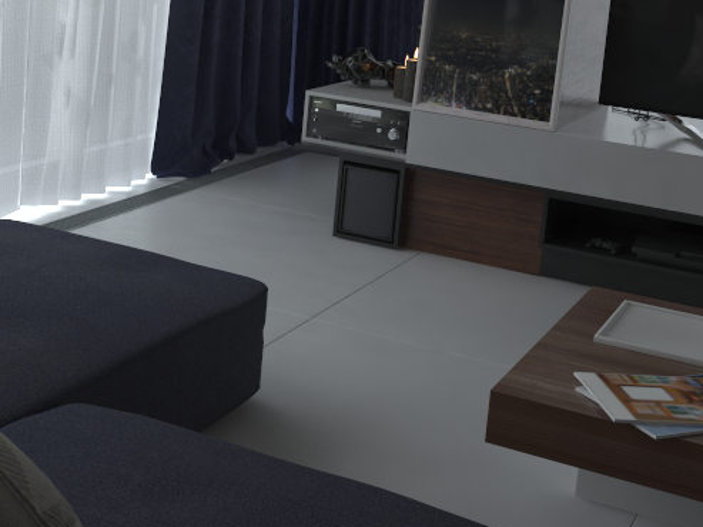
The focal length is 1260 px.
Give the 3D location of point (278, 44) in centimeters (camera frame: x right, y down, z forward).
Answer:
(-34, -102, 581)

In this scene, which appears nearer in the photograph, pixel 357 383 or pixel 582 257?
pixel 357 383

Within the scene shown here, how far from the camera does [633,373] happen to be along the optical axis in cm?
253

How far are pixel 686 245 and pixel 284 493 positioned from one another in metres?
2.52

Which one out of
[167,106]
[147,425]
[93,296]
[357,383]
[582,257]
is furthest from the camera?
[167,106]

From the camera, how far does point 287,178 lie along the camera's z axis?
540 centimetres

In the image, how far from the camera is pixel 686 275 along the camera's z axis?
4094 millimetres

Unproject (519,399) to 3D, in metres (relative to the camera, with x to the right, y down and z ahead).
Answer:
(0.30, 0.24, 2.35)

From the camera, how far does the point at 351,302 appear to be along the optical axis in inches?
152

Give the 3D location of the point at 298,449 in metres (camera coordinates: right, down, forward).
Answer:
(-0.12, 0.40, 2.85)

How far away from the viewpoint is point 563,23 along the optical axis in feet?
13.4

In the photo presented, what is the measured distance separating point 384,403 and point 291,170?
8.40 ft

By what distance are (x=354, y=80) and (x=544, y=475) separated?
7.38ft

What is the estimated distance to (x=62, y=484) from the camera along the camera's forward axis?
6.20 ft

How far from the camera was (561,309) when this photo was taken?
13.2ft

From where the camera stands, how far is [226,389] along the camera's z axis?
2862mm

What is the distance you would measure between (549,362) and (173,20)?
116 inches

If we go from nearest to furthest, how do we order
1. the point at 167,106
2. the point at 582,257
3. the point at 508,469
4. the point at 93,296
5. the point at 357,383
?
the point at 93,296
the point at 508,469
the point at 357,383
the point at 582,257
the point at 167,106

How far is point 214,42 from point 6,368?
3258mm

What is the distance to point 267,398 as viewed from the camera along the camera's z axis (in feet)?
10.2

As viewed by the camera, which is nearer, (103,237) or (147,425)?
(147,425)

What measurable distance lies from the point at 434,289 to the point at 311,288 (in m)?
0.40

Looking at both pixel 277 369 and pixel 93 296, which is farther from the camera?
pixel 277 369
